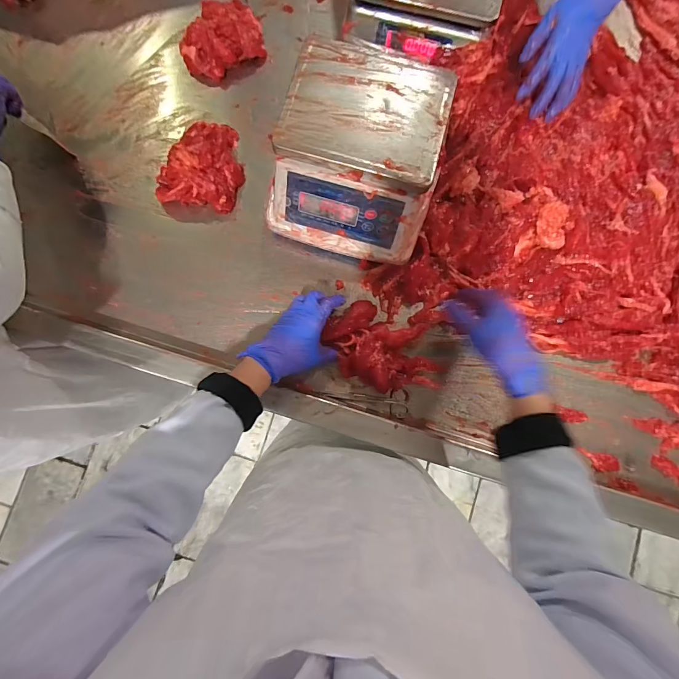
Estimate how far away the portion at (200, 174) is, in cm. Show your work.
Opposite edges: (200, 121), (200, 208)
Real span ≈ 14.2 cm
Span in pixels = 208 − 121 = 87 px
Focal length ≈ 360 px
Distance = focal length × real span / span in pixels = 360 × 14.2 / 87 = 58.8 cm
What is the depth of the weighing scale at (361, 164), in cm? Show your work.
Opposite edges: (386, 48), (324, 250)
Real span ≈ 30.8 cm
Span in pixels = √((386 − 324)² + (250 − 48)²) = 211 px
Distance = focal length × real span / span in pixels = 360 × 30.8 / 211 = 52.5 cm
